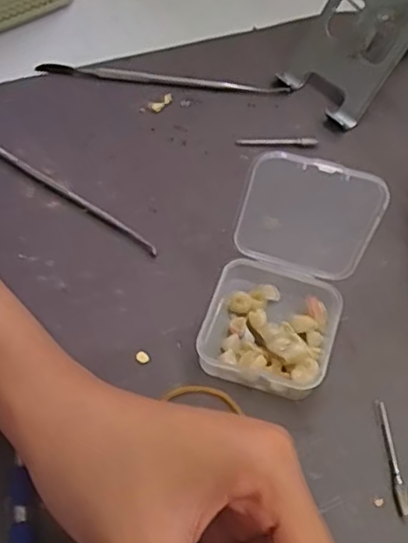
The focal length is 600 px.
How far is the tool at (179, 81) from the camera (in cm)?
37.2
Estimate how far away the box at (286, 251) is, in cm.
25.5
